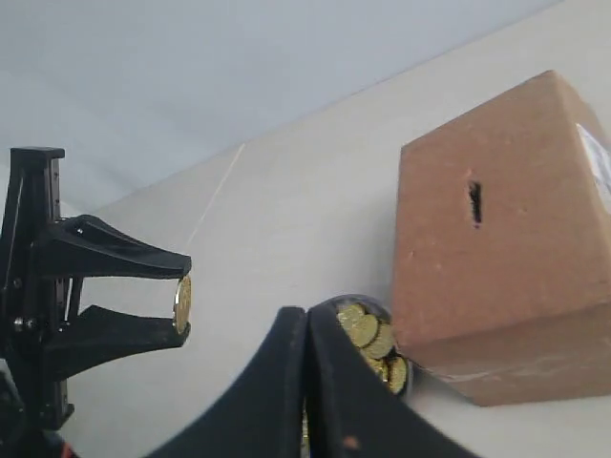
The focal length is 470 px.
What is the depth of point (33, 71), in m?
1.15
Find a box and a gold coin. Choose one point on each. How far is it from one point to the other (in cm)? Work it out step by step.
Box: at (501, 281), depth ≈ 26.8 cm
Gold coin: at (378, 348), depth ≈ 43.0 cm
Gap across the image ≈ 9.6 cm
Depth gap = 43.0 - 26.8 = 16.2 cm
Distance = √(gap across the image² + depth gap²) = √(9.6² + 16.2²) = 18.8 cm
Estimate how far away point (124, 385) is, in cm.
80.8
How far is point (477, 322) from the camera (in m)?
0.27
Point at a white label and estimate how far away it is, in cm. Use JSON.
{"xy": [599, 156], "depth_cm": 29.5}
